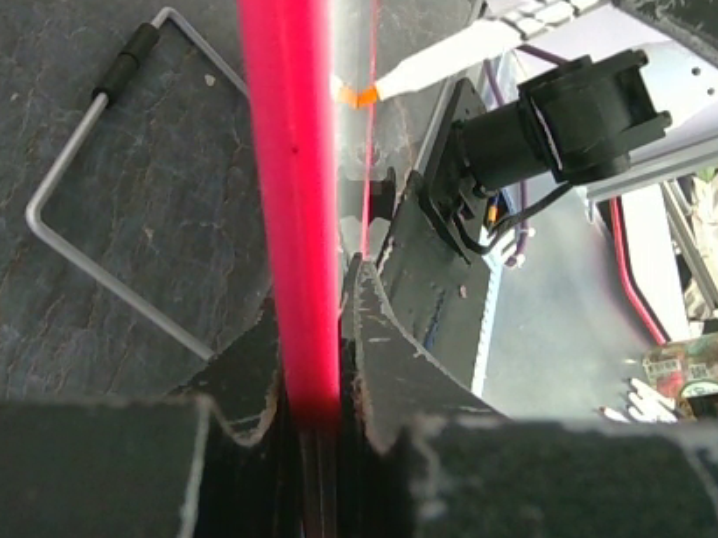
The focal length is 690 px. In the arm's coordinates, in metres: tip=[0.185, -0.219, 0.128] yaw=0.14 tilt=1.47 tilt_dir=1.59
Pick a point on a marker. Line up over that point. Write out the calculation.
Marker: pixel (540, 13)
Going straight down, the gripper lands at: (24, 387)
Offset right in the picture ≈ 0.023 m
Offset up in the picture ≈ 0.063 m
Picture right, in the arm's axes = (cos(yaw), sin(yaw)) = (cos(0.14), sin(0.14)) = (0.990, 0.140)
Picture up, in the arm's axes = (-sin(yaw), cos(yaw)) = (-0.140, 0.990)
Move = offset right * picture right + offset up * picture up = 0.023 * (0.990, 0.140) + 0.063 * (-0.140, 0.990) = (0.014, 0.066) m
Goal = tip + move = (0.185, -0.219) + (0.014, 0.066) = (0.199, -0.153) m
Length of the move = sqrt(0.014^2 + 0.066^2) = 0.067 m
Already lined up (within 0.02 m)? 0.067 >= 0.02, so no
